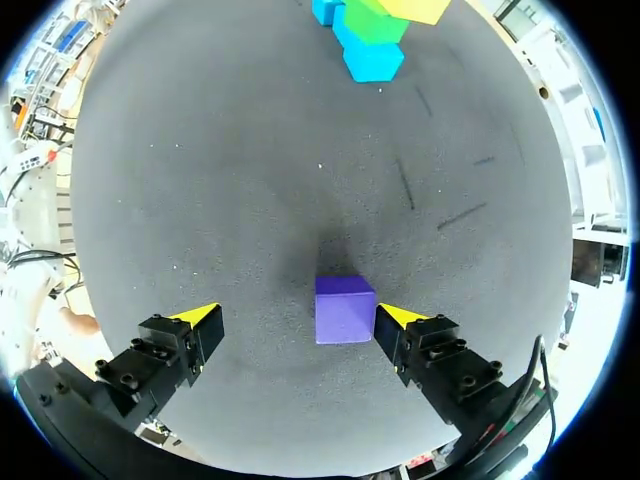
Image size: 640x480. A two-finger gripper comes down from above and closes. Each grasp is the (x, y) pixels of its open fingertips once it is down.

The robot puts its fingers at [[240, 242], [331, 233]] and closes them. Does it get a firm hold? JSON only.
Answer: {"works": false, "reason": "misses"}

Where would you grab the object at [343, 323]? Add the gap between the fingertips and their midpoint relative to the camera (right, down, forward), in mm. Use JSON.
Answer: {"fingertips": [[297, 303], [384, 300]], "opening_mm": 53, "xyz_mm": [21, 41, 119]}

